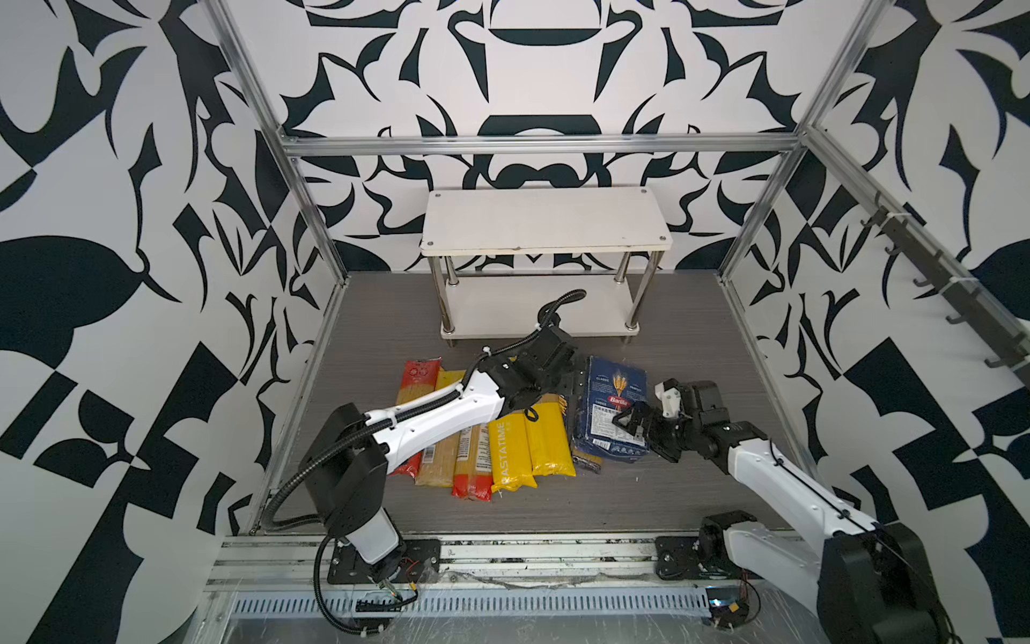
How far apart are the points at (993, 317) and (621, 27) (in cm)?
74.9
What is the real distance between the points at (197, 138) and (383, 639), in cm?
92.3
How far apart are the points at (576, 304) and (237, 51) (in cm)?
82.0
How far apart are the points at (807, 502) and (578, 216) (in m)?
0.763
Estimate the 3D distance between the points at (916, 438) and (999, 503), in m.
0.127
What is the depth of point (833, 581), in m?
0.424
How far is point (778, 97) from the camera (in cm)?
89.2
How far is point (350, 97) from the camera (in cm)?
87.9
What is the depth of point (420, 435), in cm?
47.0
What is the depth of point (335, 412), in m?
0.461
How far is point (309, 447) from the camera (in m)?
0.469
